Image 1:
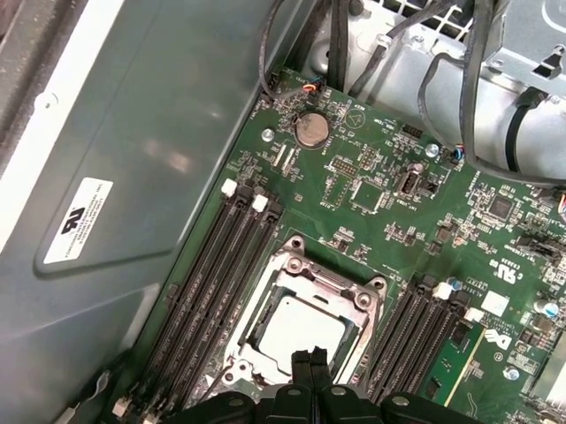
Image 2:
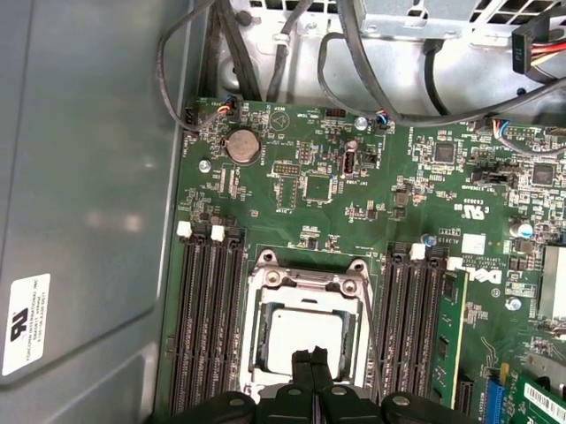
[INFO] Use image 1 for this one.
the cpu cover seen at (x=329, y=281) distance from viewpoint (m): 0.208
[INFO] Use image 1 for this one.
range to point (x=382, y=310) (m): 0.211
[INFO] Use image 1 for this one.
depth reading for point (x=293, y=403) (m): 0.095
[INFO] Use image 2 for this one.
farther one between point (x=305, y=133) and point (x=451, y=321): point (x=305, y=133)
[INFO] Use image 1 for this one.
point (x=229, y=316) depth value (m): 0.217
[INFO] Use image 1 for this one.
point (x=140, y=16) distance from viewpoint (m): 0.094
